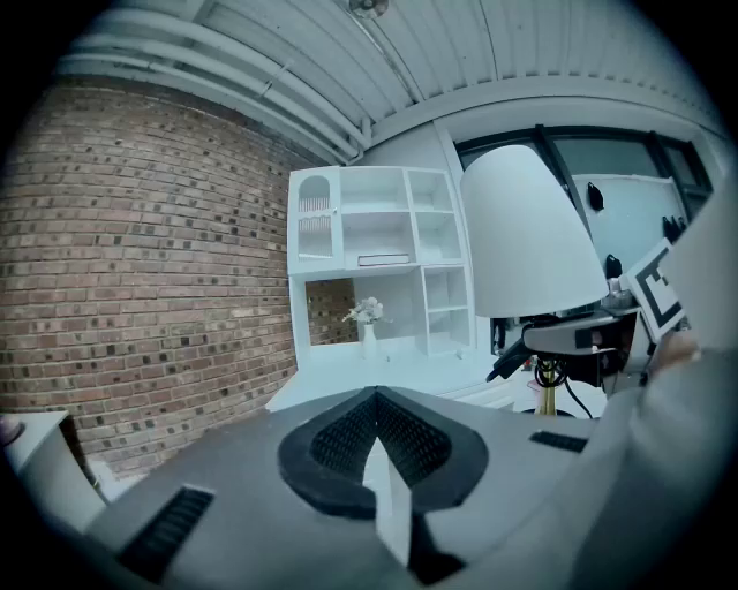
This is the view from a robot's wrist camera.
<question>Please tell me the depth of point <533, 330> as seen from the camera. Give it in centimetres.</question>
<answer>14.9cm</answer>
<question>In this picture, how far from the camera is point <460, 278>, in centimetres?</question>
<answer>97.2cm</answer>
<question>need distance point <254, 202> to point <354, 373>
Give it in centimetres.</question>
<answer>117.3cm</answer>
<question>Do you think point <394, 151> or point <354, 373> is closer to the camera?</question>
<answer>point <354, 373></answer>
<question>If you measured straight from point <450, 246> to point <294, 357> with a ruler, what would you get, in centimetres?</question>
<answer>126.9cm</answer>
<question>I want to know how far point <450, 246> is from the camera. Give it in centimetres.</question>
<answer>103.9cm</answer>
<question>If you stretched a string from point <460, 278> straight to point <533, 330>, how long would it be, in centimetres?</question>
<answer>90.7cm</answer>
